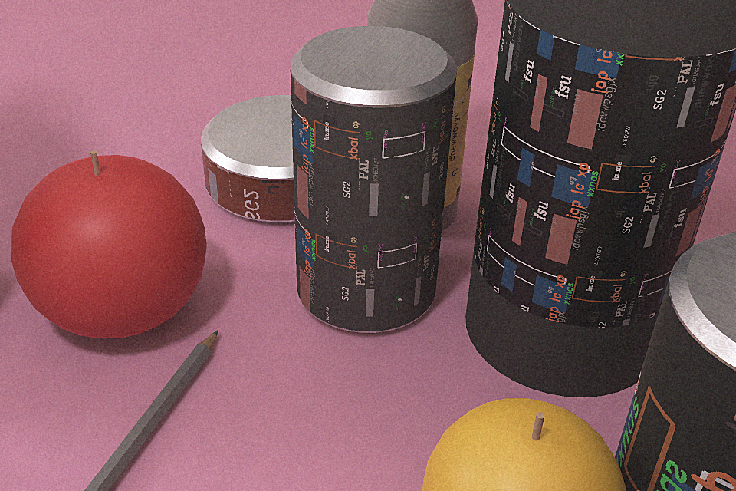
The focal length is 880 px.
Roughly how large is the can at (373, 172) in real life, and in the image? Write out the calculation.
True span ≈ 13.2 cm
Opposite edges: (373, 26), (373, 332)
Apparent span = 332 - 26 = 306 px
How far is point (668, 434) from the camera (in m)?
0.267
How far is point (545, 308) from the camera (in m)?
0.346
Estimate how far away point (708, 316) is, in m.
0.246
